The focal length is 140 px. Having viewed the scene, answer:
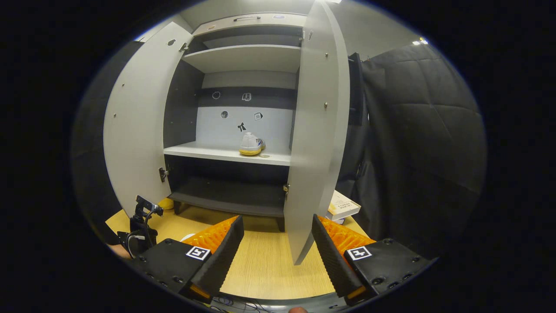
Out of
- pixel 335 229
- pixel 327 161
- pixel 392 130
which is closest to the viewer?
pixel 335 229

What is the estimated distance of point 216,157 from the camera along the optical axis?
39.3cm

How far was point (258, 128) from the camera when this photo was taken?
66.1cm

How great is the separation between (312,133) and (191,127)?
0.642 m

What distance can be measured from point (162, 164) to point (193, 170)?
0.767ft

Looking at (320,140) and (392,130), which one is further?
(392,130)

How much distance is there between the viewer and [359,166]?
97.0 cm

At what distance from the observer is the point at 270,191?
58.1cm

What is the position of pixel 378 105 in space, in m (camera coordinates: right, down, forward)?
(0.711, -0.440, 0.739)

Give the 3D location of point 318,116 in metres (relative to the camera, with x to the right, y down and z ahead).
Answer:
(0.058, -0.073, 0.192)

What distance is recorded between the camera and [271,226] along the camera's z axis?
50.6cm

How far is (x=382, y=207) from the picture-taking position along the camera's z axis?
0.693 metres

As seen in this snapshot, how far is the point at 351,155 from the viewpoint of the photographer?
972mm

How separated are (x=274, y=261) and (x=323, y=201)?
14.07 inches

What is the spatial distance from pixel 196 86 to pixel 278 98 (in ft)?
1.464

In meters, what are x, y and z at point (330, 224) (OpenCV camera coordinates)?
(0.051, 0.073, 0.118)

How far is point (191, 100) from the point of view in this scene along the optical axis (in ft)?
1.739

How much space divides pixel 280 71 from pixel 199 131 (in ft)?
1.834

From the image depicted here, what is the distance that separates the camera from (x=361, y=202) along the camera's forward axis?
2.911 feet

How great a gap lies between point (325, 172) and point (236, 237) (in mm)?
127

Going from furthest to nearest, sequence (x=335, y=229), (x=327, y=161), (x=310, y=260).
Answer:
(x=310, y=260)
(x=327, y=161)
(x=335, y=229)

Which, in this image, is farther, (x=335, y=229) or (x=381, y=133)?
(x=381, y=133)

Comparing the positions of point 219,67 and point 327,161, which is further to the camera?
point 219,67
